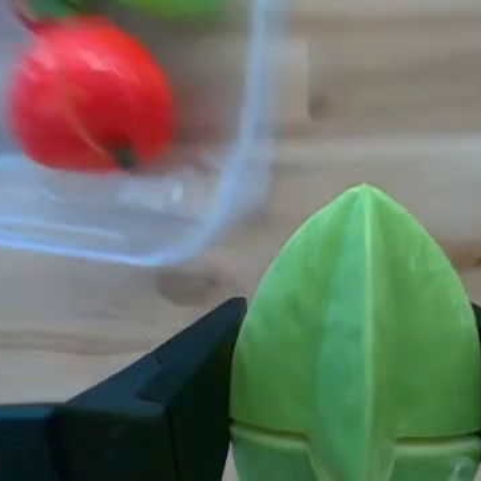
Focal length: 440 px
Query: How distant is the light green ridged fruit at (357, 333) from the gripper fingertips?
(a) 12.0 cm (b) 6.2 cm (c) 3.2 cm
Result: c
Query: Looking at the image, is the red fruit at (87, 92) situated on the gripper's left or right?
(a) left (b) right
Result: a
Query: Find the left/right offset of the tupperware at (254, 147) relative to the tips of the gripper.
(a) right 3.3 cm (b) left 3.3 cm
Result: b
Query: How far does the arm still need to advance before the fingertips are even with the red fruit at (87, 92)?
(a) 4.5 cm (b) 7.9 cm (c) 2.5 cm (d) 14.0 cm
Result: b
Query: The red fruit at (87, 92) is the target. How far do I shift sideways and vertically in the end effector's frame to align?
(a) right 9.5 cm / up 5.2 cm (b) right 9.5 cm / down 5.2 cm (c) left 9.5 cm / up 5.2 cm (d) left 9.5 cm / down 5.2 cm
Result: c
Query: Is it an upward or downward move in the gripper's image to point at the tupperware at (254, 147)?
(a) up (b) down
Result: a
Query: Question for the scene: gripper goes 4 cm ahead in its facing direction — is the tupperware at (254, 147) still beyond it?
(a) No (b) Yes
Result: b
